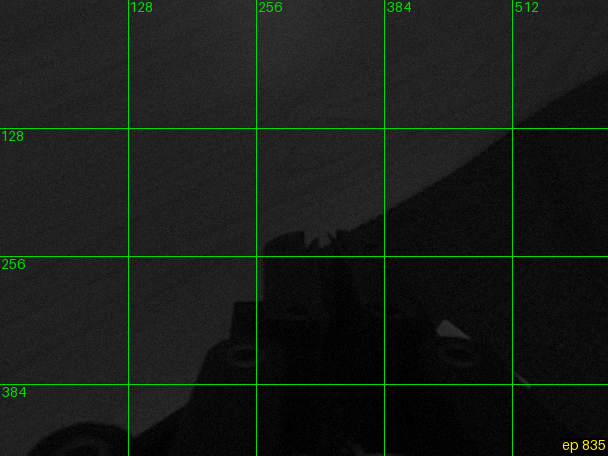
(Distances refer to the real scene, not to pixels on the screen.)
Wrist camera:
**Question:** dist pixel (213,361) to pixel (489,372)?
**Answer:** 37 mm

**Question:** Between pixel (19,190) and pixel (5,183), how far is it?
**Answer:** 4 mm

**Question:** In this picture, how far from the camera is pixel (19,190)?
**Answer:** 122 mm

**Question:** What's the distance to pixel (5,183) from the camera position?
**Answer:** 123 mm

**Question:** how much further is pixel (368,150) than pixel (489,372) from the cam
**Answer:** 72 mm

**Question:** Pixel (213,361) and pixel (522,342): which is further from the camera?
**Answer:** pixel (522,342)

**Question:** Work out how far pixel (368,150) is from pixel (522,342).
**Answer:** 65 mm

